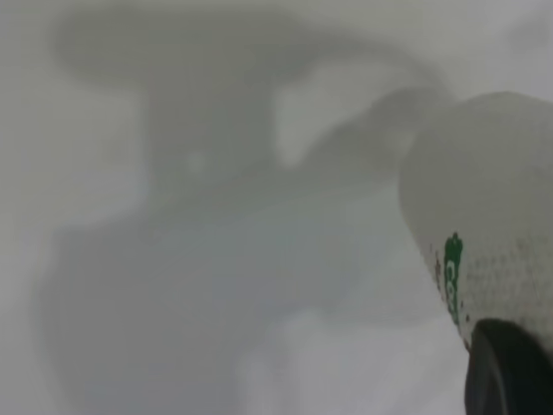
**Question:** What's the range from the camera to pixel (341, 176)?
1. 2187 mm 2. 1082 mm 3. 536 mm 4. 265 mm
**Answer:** 4

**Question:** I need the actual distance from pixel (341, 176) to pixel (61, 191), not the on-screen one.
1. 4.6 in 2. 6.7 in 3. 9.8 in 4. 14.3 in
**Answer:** 1

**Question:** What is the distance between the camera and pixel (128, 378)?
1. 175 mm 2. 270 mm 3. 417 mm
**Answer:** 2

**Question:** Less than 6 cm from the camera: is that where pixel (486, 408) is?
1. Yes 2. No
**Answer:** 2

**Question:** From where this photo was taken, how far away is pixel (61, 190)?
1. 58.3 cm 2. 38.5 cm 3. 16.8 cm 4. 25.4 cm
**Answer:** 4

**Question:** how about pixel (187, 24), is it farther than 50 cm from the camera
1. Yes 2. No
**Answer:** 2

